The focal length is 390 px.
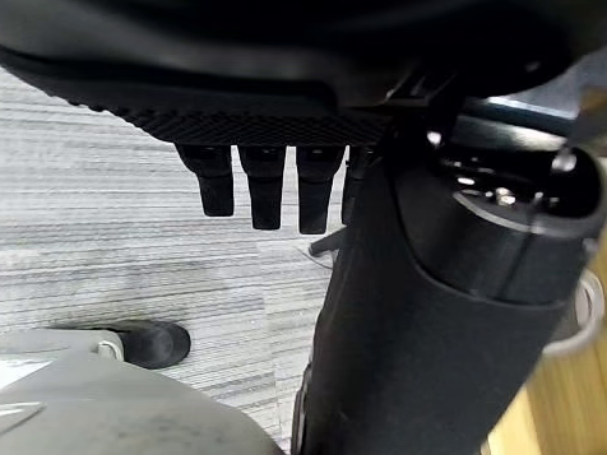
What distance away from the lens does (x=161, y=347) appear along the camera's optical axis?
516 mm

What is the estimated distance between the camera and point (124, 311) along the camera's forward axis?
20.61 inches

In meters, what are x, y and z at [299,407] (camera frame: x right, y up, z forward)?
(-0.001, -0.046, 0.101)

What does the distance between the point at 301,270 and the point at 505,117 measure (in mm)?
585

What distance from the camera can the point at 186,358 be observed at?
1.796 feet

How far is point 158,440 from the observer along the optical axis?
94mm

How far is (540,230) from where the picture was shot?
4.8cm

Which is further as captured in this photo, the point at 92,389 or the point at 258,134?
the point at 92,389

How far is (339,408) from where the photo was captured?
76 millimetres

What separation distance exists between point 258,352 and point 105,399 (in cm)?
48.7

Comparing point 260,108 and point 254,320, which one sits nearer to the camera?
point 260,108

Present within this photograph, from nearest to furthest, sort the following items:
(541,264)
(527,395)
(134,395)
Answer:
(541,264) < (134,395) < (527,395)

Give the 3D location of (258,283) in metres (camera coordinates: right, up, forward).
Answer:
(-0.069, -0.086, 0.600)

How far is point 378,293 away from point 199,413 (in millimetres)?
76

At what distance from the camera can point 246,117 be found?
7.0 cm

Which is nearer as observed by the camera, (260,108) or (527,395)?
(260,108)

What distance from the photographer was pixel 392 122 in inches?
2.40

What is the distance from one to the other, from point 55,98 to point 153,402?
0.548 meters

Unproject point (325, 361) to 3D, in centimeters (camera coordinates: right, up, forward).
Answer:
(0.4, -2.6, 7.7)

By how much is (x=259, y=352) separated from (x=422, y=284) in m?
0.568

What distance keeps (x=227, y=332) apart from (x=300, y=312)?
11.8cm

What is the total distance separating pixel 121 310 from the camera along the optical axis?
1.714 ft

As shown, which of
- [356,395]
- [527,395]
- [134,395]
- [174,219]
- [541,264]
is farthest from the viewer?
[174,219]
